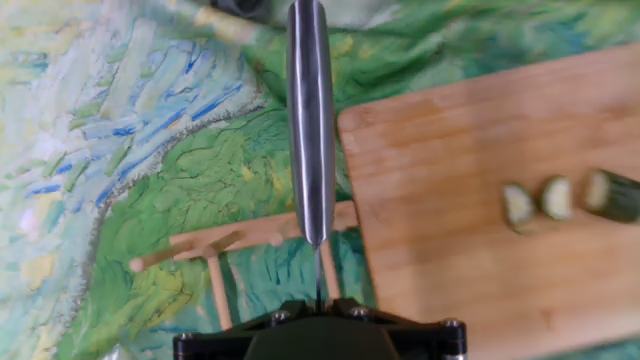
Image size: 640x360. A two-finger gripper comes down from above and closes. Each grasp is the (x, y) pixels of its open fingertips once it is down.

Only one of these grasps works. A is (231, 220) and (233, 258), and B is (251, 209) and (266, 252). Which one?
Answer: A

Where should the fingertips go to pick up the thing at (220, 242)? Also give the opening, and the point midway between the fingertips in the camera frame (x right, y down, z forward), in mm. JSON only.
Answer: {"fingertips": [[226, 222], [235, 255]], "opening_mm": 28, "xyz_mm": [-75, 43, 365]}

